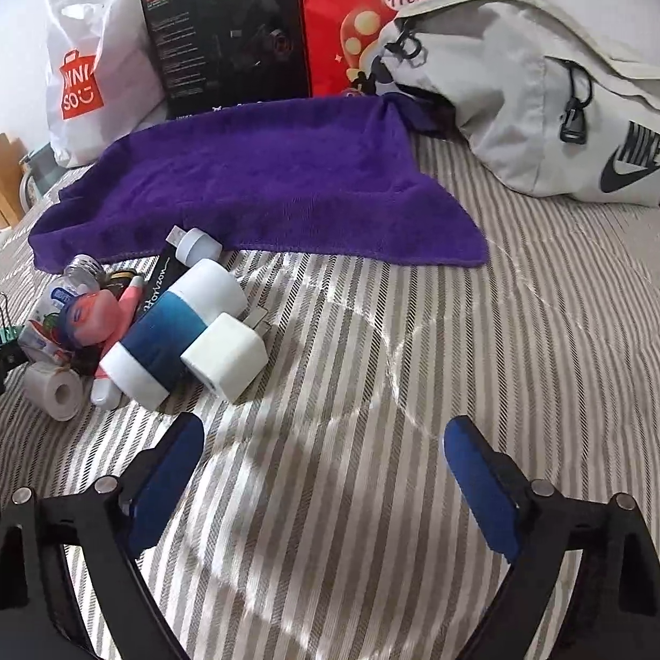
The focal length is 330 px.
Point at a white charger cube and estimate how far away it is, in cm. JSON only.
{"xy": [229, 353], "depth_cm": 13.3}
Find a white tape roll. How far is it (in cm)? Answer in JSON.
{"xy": [56, 389], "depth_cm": 13.5}
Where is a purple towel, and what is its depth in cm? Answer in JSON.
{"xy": [307, 174], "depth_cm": 24.8}
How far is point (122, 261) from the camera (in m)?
0.216
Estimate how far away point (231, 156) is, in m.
0.287
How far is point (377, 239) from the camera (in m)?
0.180
